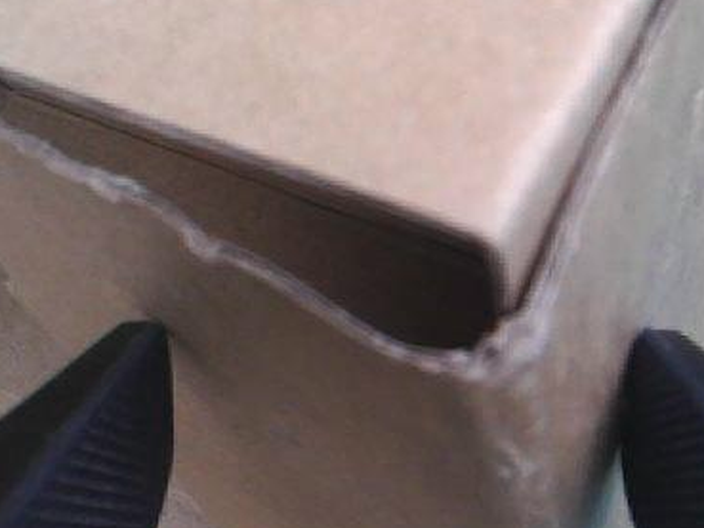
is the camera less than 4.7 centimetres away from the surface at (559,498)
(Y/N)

N

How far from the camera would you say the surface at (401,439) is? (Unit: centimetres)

10.1 centimetres

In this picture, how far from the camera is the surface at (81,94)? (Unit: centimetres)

8.7 centimetres

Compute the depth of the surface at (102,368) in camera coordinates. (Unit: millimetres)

106 millimetres

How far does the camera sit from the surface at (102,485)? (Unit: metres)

0.101 metres

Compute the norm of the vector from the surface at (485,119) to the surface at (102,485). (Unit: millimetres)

56 millimetres

